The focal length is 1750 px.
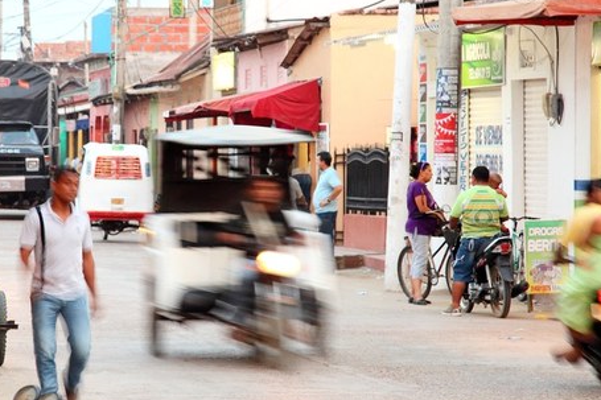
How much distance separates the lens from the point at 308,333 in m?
16.3

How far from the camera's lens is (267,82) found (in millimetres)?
47801

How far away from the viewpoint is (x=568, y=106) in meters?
26.2

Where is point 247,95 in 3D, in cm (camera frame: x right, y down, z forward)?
(-124, -245, 4103)

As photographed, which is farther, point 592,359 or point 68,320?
point 592,359

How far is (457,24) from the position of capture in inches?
968

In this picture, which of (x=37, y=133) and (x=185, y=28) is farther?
(x=185, y=28)

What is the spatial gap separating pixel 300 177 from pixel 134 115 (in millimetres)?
40925

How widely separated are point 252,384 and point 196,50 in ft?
156

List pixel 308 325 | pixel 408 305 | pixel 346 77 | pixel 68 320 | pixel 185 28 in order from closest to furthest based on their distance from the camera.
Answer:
1. pixel 68 320
2. pixel 308 325
3. pixel 408 305
4. pixel 346 77
5. pixel 185 28

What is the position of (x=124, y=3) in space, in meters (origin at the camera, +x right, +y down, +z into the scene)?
(-5.59, -6.27, 55.34)

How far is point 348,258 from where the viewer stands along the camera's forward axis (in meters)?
30.9

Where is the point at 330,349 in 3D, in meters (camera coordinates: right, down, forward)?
(0.28, 1.41, 16.62)

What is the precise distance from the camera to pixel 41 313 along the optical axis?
1133cm

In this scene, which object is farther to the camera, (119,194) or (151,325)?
(119,194)

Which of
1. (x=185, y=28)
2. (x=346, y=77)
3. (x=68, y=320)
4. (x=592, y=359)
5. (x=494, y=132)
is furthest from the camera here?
(x=185, y=28)

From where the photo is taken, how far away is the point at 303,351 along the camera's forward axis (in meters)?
16.2

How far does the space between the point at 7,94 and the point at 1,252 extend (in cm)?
1825

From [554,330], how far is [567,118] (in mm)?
7630

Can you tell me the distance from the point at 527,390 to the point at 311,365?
228 centimetres

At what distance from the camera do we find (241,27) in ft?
165

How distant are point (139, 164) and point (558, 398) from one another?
89.5ft

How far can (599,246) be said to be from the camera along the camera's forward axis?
13.9 metres
